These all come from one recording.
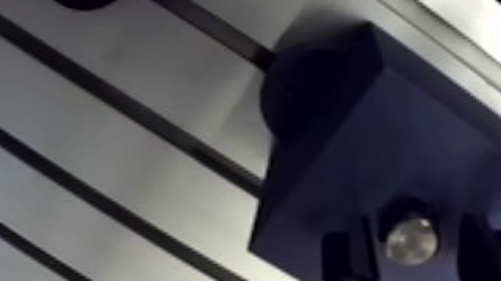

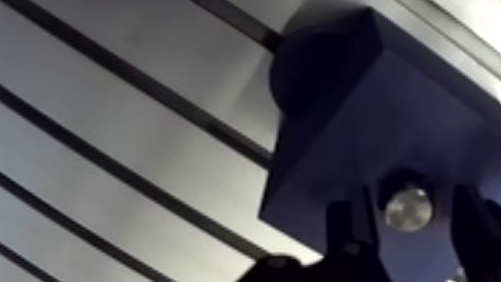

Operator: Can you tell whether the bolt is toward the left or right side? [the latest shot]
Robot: right
